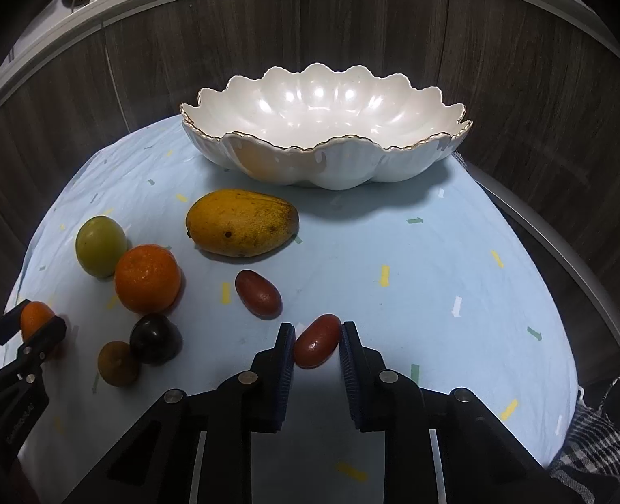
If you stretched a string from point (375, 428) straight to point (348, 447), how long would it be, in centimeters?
4.2
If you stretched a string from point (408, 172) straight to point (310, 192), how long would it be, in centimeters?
8.1
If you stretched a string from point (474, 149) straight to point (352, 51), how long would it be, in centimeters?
30.7
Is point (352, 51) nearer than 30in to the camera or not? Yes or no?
yes
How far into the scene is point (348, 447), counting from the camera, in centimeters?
8.7
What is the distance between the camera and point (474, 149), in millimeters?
311
